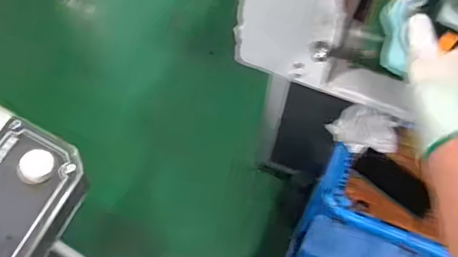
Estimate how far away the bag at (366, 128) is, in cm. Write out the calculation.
Endpoints: (324, 126), (397, 126)
Physical size: about 14.4 cm
Size in the image = 397 - 324 = 73 px
Focal length: about 450 px
Depth = focal length * physical size / size in the image = 450 * 14.4 / 73 = 88.8 cm
